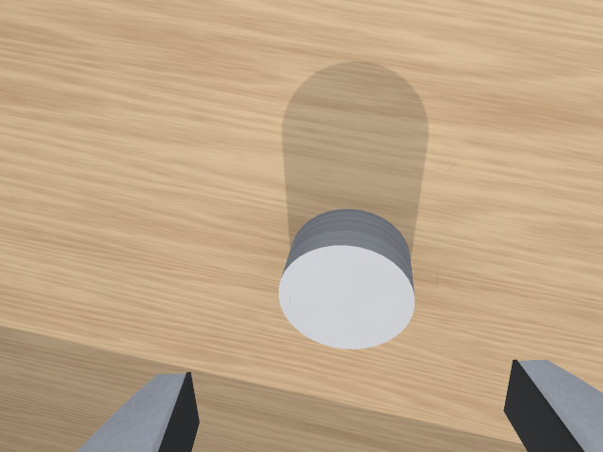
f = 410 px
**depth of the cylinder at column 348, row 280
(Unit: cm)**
approx. 14.6 centimetres

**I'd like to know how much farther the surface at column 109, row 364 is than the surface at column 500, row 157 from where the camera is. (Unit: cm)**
approx. 9.7 centimetres

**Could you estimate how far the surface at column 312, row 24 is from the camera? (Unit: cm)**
approx. 12.8 centimetres

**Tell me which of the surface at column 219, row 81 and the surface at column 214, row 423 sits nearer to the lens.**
the surface at column 219, row 81

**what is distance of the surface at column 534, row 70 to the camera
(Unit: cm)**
approx. 12.5 centimetres

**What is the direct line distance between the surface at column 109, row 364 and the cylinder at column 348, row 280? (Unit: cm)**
approx. 16.7 centimetres

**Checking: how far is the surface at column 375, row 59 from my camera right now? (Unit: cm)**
approx. 13.1 centimetres

